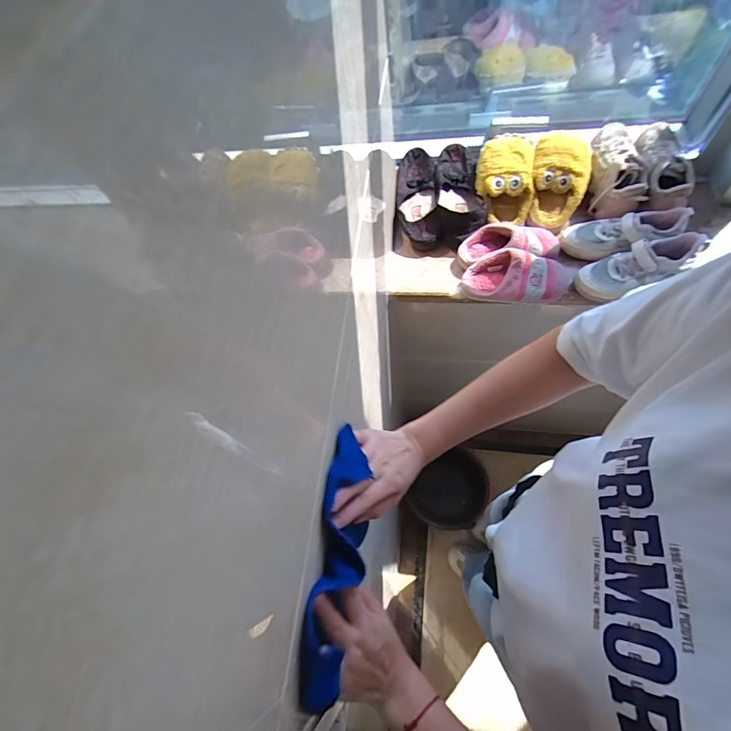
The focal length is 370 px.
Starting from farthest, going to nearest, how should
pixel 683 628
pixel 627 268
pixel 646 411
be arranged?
pixel 627 268 → pixel 646 411 → pixel 683 628

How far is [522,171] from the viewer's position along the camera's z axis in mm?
701

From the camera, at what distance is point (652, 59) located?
0.87 meters

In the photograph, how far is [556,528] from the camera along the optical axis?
0.30m

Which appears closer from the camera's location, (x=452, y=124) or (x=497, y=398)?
(x=497, y=398)

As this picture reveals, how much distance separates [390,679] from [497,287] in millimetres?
579

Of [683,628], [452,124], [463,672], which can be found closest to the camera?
[683,628]

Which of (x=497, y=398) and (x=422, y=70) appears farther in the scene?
(x=422, y=70)

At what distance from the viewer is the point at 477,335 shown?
86.7 centimetres

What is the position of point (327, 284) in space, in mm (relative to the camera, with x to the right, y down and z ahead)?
(-78, -165, 756)

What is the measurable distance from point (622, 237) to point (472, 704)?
1241 millimetres

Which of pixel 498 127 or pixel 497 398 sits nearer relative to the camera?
pixel 497 398

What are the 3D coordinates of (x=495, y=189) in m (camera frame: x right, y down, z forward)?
(0.245, -0.332, 0.702)

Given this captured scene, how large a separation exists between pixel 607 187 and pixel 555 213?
3.54 inches

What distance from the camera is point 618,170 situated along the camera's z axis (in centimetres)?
67.4

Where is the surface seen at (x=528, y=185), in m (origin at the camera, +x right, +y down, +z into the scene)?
(0.303, -0.335, 0.691)

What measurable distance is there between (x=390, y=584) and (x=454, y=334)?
33.06 inches

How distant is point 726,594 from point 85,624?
27.3 centimetres

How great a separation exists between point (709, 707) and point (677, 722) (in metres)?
0.02

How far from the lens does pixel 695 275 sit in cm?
27.3

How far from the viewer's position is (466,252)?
2.334 feet

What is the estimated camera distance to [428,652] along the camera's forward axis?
3.625ft

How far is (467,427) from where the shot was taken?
1.503 ft
